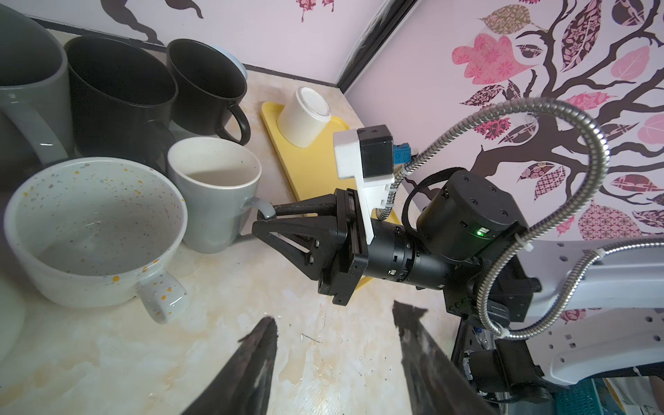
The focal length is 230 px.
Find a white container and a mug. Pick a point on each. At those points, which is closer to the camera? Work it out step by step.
White container: at (305, 116), depth ≈ 42.9 cm
Mug: at (95, 217), depth ≈ 22.0 cm
Compare the depths: 22.0 < 42.9
Closer to the camera: mug
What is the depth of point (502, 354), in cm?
42.6
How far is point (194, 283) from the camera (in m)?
0.25
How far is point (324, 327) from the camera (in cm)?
32.6
